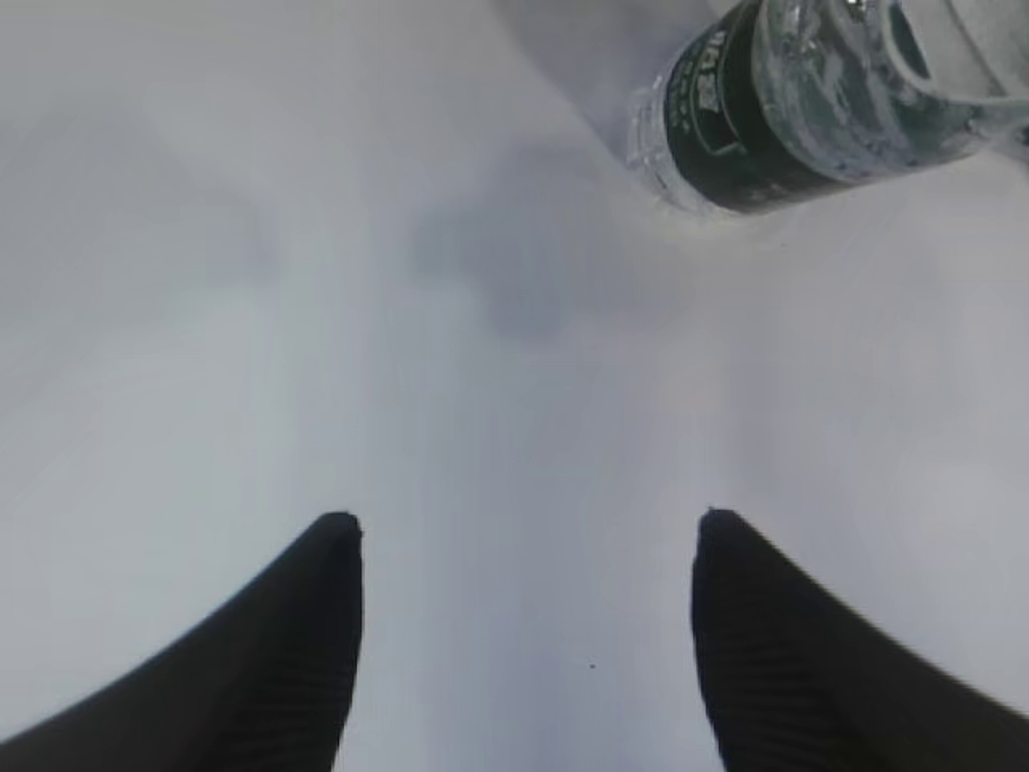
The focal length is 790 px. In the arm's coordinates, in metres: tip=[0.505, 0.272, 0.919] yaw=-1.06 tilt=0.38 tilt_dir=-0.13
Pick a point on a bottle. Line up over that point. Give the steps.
Bottle: at (801, 100)
Going straight down, the gripper lands at: (421, 428)
Error right in the image ≈ 0.076 m
Error up in the image ≈ 0.088 m
Image right, in the arm's axes = (cos(yaw), sin(yaw)) = (cos(-1.06), sin(-1.06)) = (0.489, -0.872)
Image up, in the arm's axes = (-sin(yaw), cos(yaw)) = (0.872, 0.489)
Move = error right · image right + error up · image up = 0.076 · (0.489, -0.872) + 0.088 · (0.872, 0.489) = (0.114, -0.023) m
Goal = tip + move = (0.505, 0.272) + (0.114, -0.023) = (0.619, 0.249) m
Length of the move = √(0.114² + (-0.023)²) = 0.116 m
Lined up before moving (within 0.02 m)? 0.116 ≥ 0.02, so no
